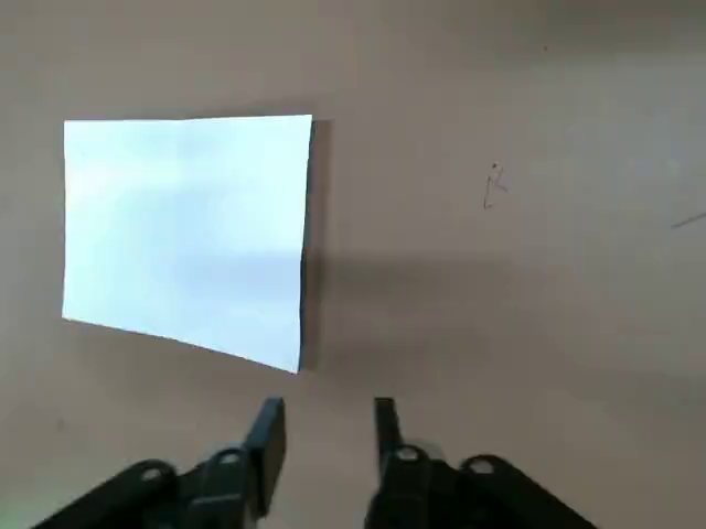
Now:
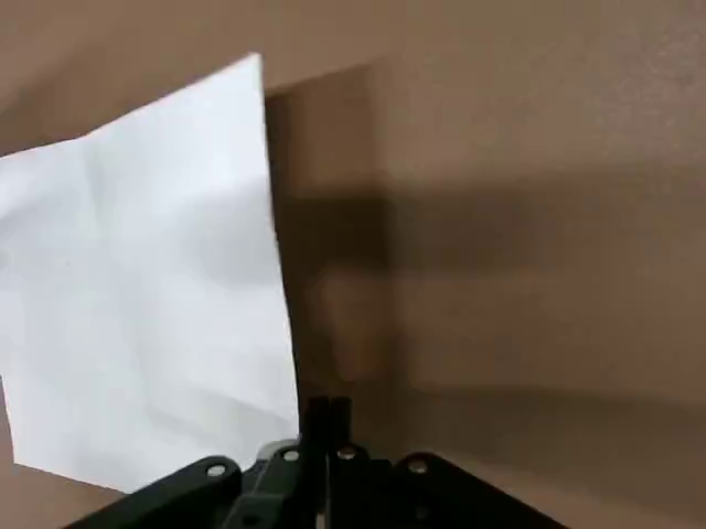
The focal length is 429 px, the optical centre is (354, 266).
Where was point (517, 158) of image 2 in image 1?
[384, 170]
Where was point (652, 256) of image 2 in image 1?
[423, 212]
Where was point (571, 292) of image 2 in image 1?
[397, 224]
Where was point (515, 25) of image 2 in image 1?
[389, 122]
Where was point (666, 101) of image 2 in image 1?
[431, 159]
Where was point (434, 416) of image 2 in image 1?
[339, 277]
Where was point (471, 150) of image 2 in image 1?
[368, 164]
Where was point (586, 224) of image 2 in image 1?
[404, 198]
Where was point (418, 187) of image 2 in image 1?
[347, 176]
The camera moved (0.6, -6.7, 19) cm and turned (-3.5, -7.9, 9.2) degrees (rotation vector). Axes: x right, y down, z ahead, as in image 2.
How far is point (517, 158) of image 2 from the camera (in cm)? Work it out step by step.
In image 1: (384, 170)
Lens distortion: small
With the camera's turn undone = (384, 170) rotated by (3.5, 7.9, -9.2) degrees = (427, 132)
Parallax in x = 427 − 517 = -90 px
Pixels from centre = 427 − 354 = 73 px
Depth = (focal length × move right − pixels from centre × move ahead) ÷ parallax = (429 × 0.6 − 73 × 19) ÷ (-90) = (257.4 − 1387) ÷ (-90) = -1129.6 ÷ (-90) = 12.6 cm
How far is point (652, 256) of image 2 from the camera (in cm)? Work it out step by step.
In image 1: (423, 212)
Lens distortion: small
With the camera's turn undone = (423, 212) rotated by (3.5, 7.9, -9.2) degrees = (474, 167)
Parallax in x = 474 − 652 = -178 px
Pixels from centre = 474 − 354 = 120 px
Depth = (focal length × move right − pixels from centre × move ahead) ÷ parallax = (429 × 0.6 − 120 × 19) ÷ (-178) = (257.4 − 2280) ÷ (-178) = -2022.6 ÷ (-178) = 11.4 cm
